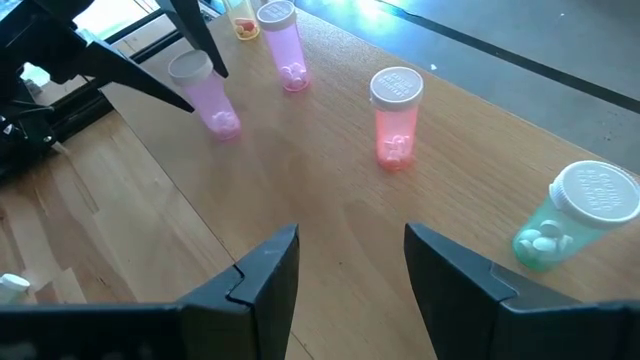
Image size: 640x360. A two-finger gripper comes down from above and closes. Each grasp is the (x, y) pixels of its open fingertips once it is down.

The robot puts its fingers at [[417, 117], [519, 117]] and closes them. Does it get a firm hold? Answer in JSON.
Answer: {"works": false, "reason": "finger_hits_object"}

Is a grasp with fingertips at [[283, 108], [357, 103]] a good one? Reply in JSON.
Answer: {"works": false, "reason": "misses"}

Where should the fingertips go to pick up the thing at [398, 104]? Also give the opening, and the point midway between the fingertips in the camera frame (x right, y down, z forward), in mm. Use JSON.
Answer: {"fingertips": [[354, 123], [437, 123]], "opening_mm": 48, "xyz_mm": [39, -33, 188]}

